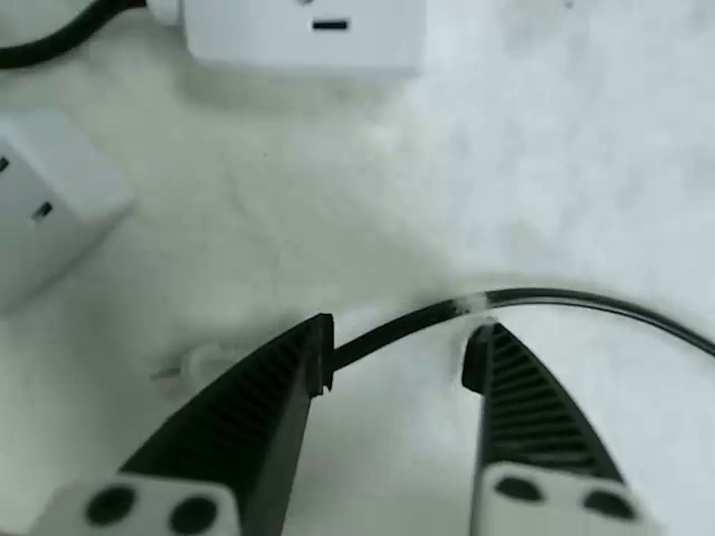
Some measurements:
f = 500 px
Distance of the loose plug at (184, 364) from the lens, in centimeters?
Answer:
14.1 cm
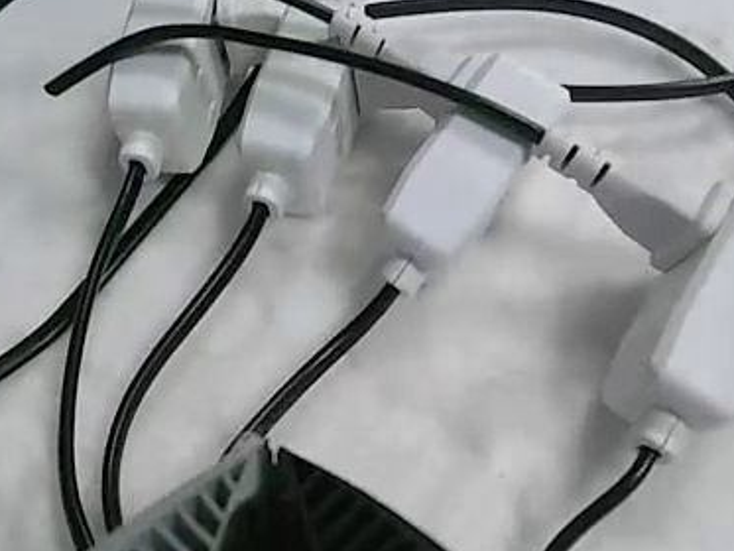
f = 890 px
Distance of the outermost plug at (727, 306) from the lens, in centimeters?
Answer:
16.7 cm
